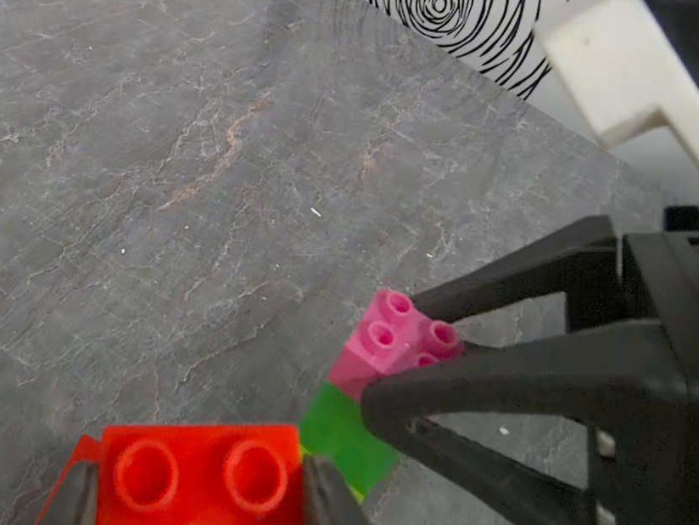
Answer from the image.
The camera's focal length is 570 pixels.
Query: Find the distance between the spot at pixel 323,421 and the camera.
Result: 0.218 metres
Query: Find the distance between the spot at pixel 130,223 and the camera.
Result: 0.338 metres
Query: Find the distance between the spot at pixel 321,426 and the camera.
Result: 0.218 metres
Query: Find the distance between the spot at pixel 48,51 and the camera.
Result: 0.414 metres
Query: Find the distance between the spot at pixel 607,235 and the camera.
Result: 0.206 metres
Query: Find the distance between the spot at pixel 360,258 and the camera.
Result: 0.400 metres
